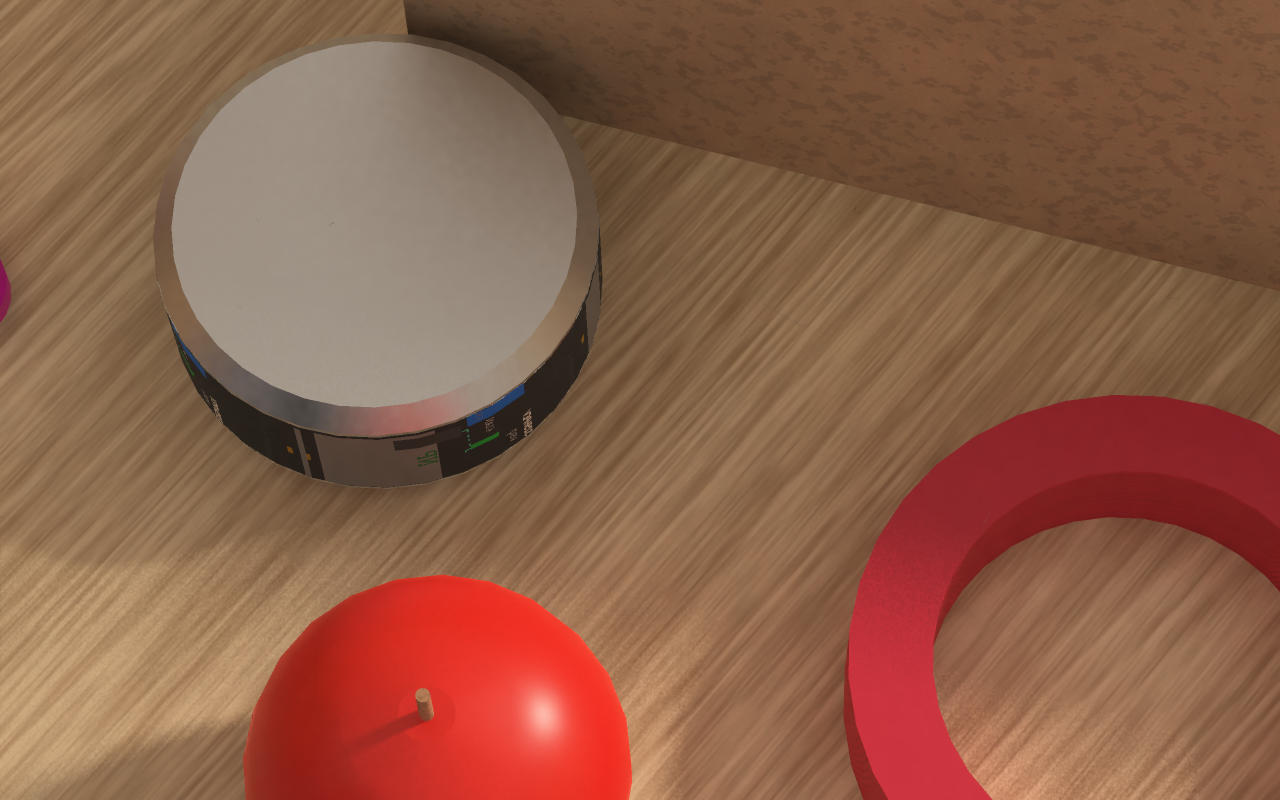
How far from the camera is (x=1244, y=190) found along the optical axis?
0.69m

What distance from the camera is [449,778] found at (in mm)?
622

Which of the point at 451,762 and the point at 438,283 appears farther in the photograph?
the point at 438,283

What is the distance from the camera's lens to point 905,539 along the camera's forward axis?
679 mm

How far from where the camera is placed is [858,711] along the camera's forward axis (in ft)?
2.19

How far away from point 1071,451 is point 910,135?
0.232 ft

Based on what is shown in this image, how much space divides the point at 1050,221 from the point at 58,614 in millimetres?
209

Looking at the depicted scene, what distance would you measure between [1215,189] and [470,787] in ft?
0.62

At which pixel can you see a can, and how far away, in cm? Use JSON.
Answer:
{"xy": [380, 259], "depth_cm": 69.1}

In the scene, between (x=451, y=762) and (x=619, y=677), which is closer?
(x=451, y=762)

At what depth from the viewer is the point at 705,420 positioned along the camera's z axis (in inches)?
28.15

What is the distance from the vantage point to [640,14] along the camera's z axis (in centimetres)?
69.3

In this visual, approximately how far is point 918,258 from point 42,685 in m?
0.19

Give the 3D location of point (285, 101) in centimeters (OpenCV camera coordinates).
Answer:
(-6.8, -5.7, 70.4)

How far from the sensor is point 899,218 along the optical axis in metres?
0.73

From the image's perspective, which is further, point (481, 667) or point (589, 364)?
point (589, 364)

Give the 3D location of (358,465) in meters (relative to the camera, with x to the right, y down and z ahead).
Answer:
(-0.053, 0.012, 0.695)

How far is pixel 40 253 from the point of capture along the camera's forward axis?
2.398 feet
